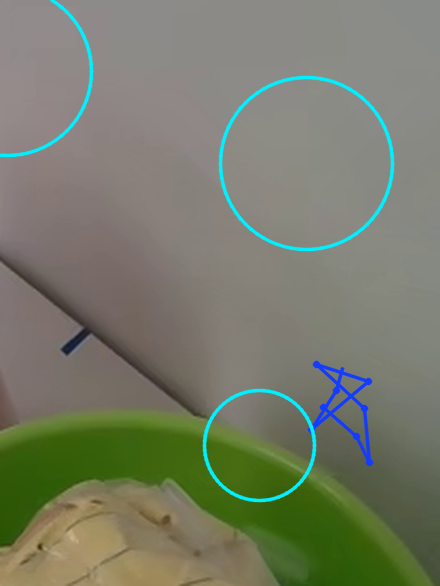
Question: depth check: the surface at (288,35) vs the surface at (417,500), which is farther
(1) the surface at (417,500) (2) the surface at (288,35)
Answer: 1

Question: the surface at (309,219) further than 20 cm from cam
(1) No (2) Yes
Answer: 2

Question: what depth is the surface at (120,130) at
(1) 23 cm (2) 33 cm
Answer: 2

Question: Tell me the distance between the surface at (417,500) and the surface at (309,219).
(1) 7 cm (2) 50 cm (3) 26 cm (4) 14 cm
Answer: 4

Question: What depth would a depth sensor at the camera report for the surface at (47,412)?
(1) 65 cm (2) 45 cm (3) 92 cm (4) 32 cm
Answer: 2

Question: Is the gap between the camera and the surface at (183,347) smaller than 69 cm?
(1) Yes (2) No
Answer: 1

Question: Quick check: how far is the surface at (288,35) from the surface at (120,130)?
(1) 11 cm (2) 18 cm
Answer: 1

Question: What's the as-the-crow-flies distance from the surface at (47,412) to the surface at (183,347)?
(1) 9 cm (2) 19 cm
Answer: 1

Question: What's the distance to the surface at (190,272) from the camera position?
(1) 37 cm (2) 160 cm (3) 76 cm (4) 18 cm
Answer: 1

